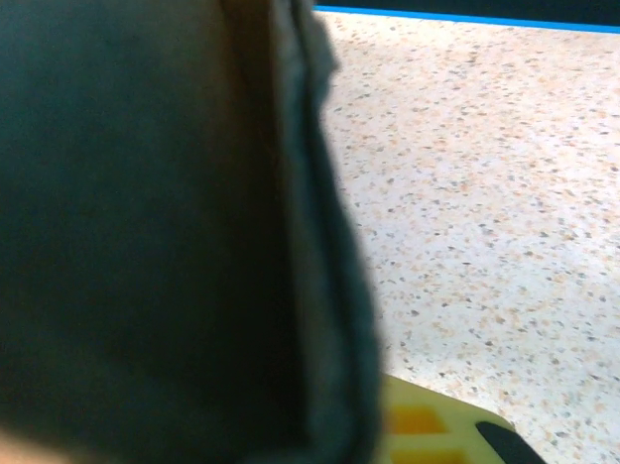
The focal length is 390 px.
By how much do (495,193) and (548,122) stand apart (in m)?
0.065

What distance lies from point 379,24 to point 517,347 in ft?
0.720

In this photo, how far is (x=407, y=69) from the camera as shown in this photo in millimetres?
248

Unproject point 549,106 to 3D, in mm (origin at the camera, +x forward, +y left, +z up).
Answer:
(237, -147, 77)

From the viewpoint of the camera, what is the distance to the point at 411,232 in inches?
7.95

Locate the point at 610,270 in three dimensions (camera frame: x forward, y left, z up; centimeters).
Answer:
(19.4, -15.3, -1.9)

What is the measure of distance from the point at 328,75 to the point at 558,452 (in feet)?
0.752

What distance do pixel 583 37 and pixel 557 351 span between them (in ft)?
0.712

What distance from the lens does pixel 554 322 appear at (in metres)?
0.183

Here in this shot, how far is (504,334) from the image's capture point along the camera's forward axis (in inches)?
7.13

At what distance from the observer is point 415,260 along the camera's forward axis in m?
0.196

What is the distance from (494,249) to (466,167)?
1.97 inches

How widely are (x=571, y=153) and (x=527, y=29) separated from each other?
0.101 metres

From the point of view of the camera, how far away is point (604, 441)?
16.3 cm

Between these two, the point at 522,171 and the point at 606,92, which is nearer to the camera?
the point at 522,171

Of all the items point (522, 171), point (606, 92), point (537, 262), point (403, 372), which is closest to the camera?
point (403, 372)

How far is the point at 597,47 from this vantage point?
25.8 cm

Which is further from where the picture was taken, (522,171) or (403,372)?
(522,171)

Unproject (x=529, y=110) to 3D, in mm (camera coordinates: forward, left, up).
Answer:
(235, -134, 74)

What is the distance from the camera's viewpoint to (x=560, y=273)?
194 mm

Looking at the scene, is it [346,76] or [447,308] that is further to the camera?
[346,76]

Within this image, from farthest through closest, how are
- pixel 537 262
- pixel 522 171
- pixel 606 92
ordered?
pixel 606 92
pixel 522 171
pixel 537 262

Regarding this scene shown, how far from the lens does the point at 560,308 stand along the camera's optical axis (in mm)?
186
